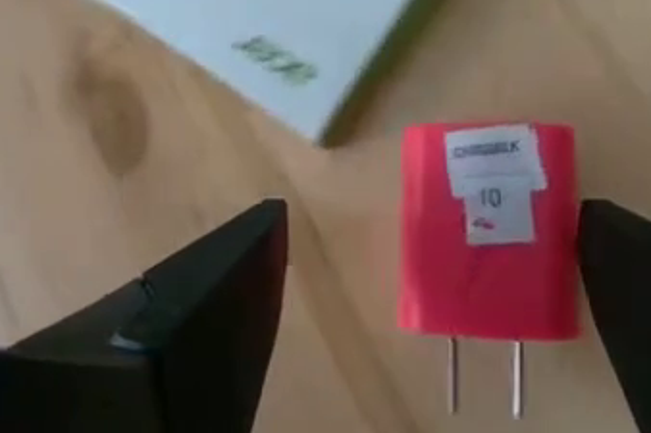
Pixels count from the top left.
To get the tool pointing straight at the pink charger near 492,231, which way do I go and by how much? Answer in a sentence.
Move 0.8 cm right and 0.1 cm up.
